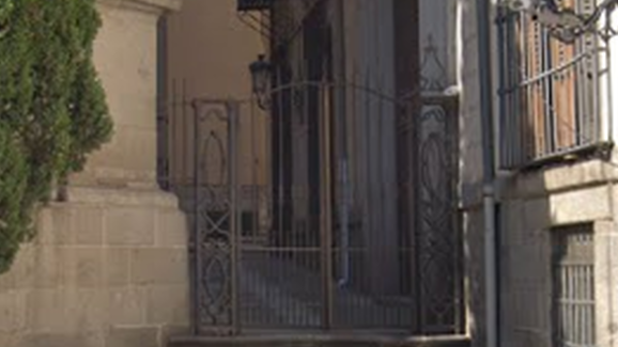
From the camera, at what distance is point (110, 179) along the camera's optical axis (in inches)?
383

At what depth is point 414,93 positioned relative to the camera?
36.4 feet

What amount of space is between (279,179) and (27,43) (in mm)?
4773

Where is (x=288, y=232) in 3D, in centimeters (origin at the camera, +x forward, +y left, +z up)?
(1196, 21, -61)

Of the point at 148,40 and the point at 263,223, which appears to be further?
the point at 263,223

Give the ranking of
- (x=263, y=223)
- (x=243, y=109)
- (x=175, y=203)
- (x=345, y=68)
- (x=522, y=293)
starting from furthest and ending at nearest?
(x=243, y=109)
(x=345, y=68)
(x=263, y=223)
(x=175, y=203)
(x=522, y=293)

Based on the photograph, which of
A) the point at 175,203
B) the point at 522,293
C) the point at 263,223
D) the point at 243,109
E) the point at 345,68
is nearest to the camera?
the point at 522,293

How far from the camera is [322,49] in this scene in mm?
16237

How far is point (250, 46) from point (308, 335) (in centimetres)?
1333

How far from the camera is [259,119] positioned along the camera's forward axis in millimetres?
19530

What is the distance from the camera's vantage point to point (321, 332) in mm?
10232

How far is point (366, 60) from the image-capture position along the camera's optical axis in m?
13.7

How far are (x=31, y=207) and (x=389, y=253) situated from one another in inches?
210

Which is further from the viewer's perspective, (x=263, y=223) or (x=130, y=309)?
(x=263, y=223)

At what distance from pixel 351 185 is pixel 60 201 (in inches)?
189

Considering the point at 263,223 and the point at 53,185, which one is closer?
the point at 53,185

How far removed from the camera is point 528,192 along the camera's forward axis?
27.9 feet

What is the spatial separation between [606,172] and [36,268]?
4440 mm

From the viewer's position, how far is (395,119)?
42.1 feet

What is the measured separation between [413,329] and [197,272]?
2.03 metres

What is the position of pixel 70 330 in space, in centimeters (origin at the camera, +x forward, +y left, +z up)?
(917, 188, -124)

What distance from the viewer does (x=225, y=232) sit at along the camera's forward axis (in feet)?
33.9

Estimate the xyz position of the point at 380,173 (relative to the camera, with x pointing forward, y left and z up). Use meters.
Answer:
(12.81, -0.78, 0.00)
